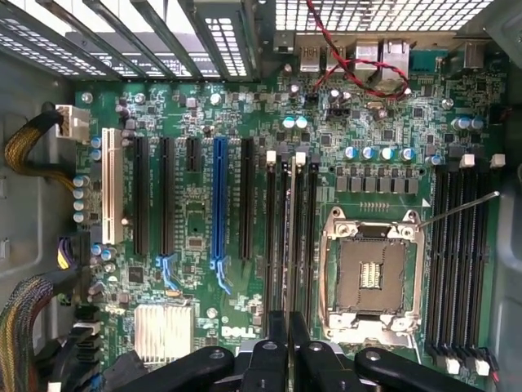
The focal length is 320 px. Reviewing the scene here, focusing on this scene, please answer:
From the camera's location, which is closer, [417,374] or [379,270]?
[417,374]

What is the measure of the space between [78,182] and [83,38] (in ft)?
0.360

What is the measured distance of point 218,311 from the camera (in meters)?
0.254

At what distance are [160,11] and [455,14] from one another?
15.9cm

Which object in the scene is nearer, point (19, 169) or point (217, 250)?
point (19, 169)

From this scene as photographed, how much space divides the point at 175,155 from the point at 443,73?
208 mm

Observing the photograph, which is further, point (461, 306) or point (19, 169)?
point (461, 306)

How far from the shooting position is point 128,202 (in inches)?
9.89

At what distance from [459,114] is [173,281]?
0.827 ft

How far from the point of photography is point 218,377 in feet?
0.291

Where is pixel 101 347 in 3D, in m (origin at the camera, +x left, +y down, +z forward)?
(0.130, 0.121, 0.260)

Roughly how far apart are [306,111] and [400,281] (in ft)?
0.484

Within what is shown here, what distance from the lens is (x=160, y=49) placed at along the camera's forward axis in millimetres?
188

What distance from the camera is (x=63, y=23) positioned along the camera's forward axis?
15.6 cm

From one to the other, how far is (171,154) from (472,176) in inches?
8.72

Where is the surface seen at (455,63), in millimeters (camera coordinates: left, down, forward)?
(-134, -94, 218)

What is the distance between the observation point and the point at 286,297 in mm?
247

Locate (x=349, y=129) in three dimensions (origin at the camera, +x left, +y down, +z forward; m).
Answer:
(-0.067, -0.053, 0.240)

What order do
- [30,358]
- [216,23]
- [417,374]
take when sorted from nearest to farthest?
1. [417,374]
2. [216,23]
3. [30,358]

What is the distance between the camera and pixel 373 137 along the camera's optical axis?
9.41 inches

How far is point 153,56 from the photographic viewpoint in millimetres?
200

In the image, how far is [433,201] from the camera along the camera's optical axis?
24.0 cm

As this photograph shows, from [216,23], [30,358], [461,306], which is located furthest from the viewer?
[461,306]
